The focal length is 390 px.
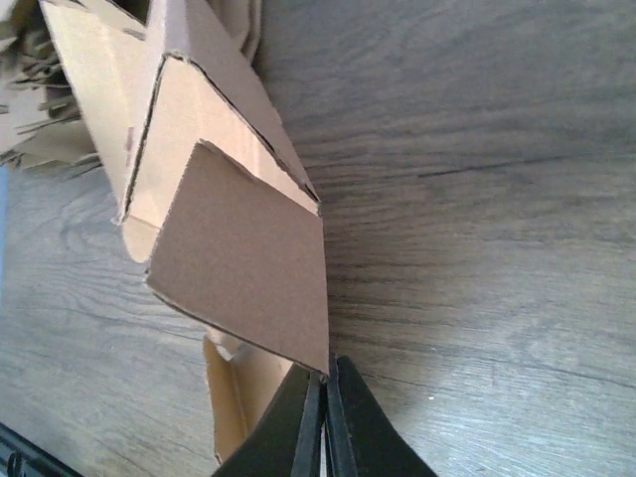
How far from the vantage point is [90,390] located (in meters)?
0.440

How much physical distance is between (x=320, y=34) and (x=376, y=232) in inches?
5.99

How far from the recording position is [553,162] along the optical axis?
0.631 ft

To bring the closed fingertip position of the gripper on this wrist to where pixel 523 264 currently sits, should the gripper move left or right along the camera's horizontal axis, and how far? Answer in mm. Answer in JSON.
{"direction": "right", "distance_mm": 105}

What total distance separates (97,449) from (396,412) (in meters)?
0.371

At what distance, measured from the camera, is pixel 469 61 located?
218 mm

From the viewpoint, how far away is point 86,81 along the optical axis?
27.3 cm

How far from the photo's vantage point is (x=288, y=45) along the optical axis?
29.6 cm

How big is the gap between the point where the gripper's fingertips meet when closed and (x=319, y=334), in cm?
1.6

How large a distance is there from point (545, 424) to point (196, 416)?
0.883 feet

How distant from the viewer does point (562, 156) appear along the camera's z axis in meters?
0.190

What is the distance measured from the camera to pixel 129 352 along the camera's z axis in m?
0.398

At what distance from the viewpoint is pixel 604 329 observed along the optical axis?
17.7cm

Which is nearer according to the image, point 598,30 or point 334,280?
point 598,30

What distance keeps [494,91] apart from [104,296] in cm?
42.8

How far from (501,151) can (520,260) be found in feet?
0.194

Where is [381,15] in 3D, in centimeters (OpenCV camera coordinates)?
(4.3, -14.6, 25.2)

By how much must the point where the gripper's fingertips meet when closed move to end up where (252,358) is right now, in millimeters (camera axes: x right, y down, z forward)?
(-47, 52, 183)

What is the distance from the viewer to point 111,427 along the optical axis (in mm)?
410

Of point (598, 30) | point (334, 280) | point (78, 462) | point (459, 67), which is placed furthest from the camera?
point (78, 462)

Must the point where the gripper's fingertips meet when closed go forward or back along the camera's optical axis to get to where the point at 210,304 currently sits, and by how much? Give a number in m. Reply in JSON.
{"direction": "back", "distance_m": 0.022}

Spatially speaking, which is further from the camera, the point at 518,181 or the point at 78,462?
the point at 78,462

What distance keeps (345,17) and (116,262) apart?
1.104ft

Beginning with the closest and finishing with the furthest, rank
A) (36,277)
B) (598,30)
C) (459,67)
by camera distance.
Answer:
(598,30)
(459,67)
(36,277)

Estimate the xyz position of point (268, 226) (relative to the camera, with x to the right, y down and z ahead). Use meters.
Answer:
(-0.011, -0.003, 0.093)

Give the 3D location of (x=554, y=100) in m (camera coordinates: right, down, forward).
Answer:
(0.120, -0.069, 0.194)

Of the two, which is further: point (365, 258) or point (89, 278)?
point (89, 278)
